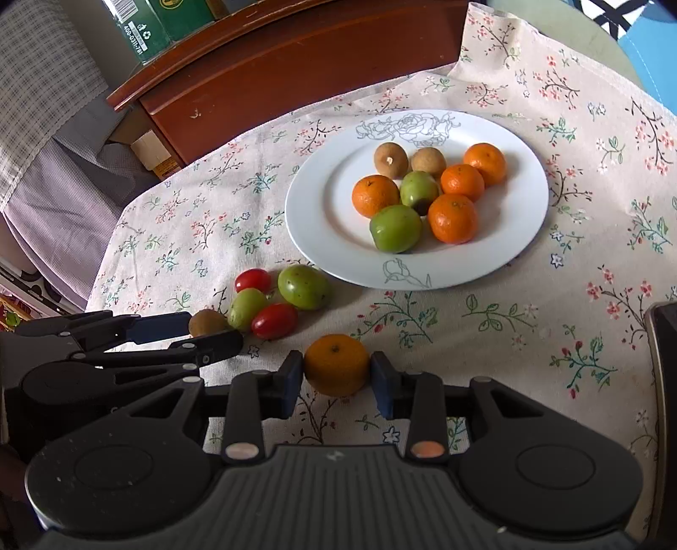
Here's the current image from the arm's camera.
<question>Measured side to side, is the green fruit at pixel 396,228 larger than 50 millimetres? True or false?</question>
<answer>false</answer>
<question>Figure out whether the green fruit at pixel 396,228 or the white plate at pixel 330,233 is nearer the camera.</question>
<answer>green fruit</answer>
